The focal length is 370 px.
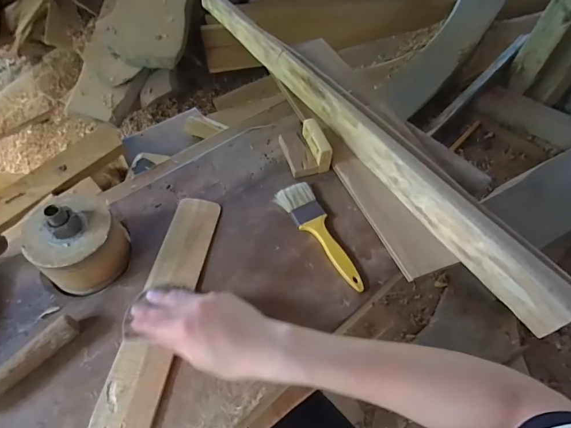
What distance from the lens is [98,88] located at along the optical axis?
1468mm

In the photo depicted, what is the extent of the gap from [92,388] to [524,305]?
48.9 centimetres

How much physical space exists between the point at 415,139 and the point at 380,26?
5.750 ft

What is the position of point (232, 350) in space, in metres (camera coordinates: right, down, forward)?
(-0.051, 0.133, 0.357)

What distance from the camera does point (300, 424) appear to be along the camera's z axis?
0.544 meters

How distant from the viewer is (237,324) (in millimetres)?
366

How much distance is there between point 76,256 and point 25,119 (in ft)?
5.479

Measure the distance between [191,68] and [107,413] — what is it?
5.623 ft

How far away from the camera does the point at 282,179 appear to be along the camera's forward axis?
1.857 feet

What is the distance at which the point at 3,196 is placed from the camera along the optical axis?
586mm

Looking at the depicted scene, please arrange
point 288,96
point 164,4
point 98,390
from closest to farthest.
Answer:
point 98,390, point 288,96, point 164,4

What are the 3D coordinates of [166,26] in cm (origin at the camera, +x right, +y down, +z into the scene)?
(-51.3, -80.6, 157.2)

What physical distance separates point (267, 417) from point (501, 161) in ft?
5.096

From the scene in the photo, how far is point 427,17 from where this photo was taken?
2064mm

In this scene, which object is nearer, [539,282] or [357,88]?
[539,282]

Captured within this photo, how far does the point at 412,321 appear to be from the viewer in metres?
1.206

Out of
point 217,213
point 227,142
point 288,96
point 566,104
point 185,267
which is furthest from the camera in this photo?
point 566,104

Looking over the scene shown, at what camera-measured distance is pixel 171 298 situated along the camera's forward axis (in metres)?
0.435

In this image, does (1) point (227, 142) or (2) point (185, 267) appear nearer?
(2) point (185, 267)

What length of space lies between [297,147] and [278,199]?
101 mm

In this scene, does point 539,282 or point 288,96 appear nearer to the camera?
point 539,282

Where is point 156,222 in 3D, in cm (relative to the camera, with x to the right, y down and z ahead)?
(-18.1, 1.3, 51.3)

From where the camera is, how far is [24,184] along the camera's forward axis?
0.595 m
